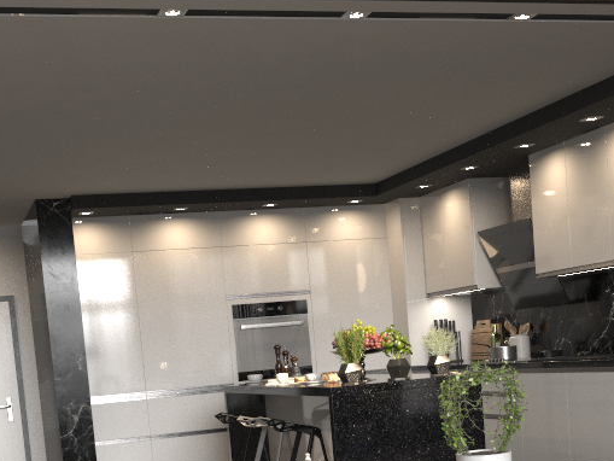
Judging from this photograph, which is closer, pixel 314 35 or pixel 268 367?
pixel 314 35

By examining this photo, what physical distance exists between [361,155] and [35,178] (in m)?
2.19

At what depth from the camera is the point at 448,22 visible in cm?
463

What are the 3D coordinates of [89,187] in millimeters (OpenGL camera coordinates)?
(-1556, 295, -7746)

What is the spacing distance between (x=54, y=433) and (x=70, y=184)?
2.05 meters

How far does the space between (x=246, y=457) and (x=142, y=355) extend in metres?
1.80

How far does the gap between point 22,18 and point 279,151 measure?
10.3 ft

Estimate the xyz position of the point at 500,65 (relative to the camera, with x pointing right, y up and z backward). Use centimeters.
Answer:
(93, 77, -543)

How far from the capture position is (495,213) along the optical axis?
8.35 m

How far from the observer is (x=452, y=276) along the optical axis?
8554 mm

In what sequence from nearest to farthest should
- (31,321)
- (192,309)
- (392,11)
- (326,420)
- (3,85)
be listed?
(392,11) < (3,85) < (326,420) < (192,309) < (31,321)

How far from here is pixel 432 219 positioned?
8.88 m

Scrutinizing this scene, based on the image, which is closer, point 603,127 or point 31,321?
point 603,127

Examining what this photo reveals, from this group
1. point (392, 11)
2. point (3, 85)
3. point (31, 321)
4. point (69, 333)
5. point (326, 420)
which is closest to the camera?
point (392, 11)

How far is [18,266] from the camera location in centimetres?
928

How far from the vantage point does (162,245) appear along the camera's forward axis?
8.63m

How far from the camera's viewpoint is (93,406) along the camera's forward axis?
8.27 m

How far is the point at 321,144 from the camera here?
696 centimetres

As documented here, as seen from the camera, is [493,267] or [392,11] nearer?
[392,11]

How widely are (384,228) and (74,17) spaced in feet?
17.9

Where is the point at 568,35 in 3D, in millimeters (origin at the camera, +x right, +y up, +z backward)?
(1158, 836, -5012)

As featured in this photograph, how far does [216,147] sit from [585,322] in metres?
2.90

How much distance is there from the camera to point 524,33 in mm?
4901
